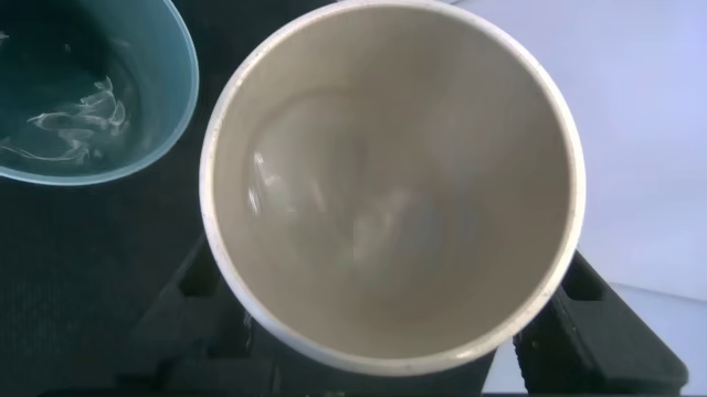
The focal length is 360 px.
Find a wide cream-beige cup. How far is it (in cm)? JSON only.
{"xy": [393, 181], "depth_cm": 12.4}
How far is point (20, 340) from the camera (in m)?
0.170
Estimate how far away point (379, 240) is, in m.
0.123
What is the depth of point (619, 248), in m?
0.394
